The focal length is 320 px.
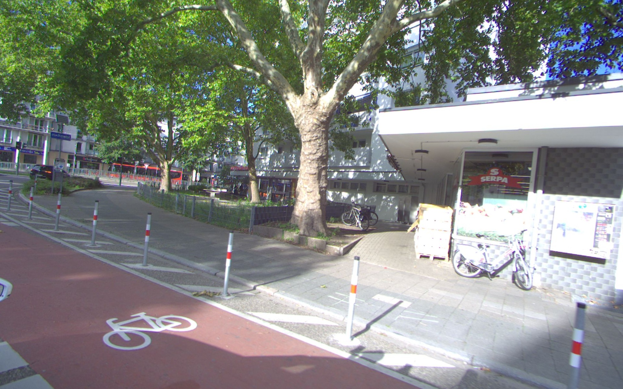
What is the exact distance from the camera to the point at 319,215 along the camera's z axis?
30.1 ft

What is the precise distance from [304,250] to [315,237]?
714mm

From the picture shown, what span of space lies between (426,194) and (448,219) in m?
12.8

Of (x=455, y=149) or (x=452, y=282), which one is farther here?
(x=455, y=149)

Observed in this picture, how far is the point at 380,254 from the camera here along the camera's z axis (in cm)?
867

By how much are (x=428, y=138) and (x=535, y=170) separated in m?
2.43

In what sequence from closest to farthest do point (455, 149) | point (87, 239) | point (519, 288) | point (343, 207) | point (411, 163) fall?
point (519, 288) → point (87, 239) → point (455, 149) → point (411, 163) → point (343, 207)

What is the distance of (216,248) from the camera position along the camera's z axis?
773 centimetres

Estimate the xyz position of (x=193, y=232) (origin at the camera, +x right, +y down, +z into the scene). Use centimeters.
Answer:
(-360, 84, 963)

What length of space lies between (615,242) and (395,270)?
14.0ft

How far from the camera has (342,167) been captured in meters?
27.1

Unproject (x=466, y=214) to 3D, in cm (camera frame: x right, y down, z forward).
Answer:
(382, 27, 798)

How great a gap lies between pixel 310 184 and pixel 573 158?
603 cm

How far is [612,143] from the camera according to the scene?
6.09m

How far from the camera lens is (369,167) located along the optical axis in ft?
81.2

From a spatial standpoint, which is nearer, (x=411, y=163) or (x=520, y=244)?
(x=520, y=244)

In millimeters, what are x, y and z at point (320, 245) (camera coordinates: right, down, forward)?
(210, 1082, 8546)

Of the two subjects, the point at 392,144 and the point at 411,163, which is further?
the point at 411,163

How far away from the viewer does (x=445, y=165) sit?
38.0ft

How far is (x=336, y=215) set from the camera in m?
20.0

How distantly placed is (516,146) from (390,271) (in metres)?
3.90

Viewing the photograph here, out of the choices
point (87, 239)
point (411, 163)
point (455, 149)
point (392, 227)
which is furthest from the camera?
point (392, 227)

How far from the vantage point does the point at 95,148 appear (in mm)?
61276
